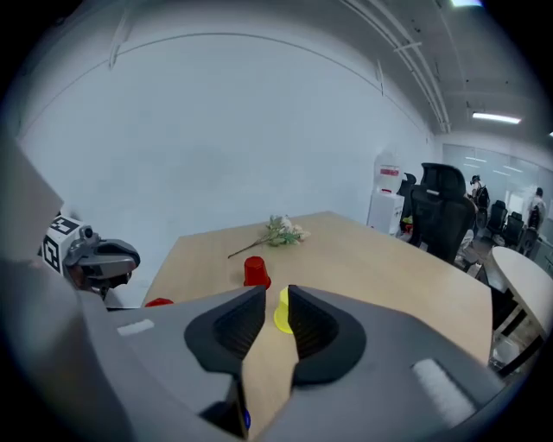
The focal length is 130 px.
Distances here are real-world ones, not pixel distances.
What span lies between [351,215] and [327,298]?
1.356 metres

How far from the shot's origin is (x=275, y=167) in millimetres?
809

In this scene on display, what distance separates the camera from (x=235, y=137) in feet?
2.199

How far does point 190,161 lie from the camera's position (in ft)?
2.046

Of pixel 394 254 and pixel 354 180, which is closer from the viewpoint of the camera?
pixel 394 254

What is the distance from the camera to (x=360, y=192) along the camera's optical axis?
1.185 metres

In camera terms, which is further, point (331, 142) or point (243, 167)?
point (331, 142)

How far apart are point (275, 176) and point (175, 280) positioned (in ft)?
2.490

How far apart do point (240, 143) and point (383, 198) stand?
4.688 feet

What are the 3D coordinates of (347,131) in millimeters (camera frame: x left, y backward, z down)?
(-618, -919, -780)

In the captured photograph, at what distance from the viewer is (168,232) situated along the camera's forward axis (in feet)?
2.236

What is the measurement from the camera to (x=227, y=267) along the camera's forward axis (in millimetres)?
408

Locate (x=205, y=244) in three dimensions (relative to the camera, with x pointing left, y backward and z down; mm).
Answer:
(324, -548, 105)

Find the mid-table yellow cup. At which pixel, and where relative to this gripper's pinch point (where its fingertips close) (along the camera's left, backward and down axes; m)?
(281, 315), offset (-0.016, -0.100, 0.117)

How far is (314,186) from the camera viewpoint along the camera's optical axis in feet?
3.155

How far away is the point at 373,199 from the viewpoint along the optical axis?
1.250 m

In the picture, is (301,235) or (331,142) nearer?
(301,235)

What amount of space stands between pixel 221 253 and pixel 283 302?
0.364m
